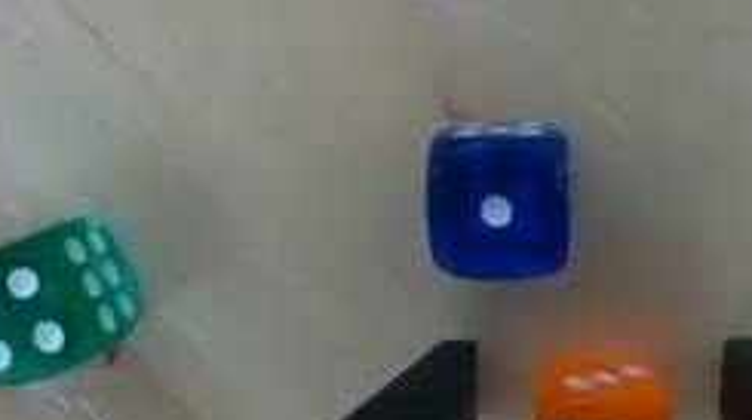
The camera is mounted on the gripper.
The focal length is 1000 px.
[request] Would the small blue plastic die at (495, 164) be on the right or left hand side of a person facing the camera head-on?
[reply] left
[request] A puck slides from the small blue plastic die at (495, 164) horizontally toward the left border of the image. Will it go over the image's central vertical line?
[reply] yes
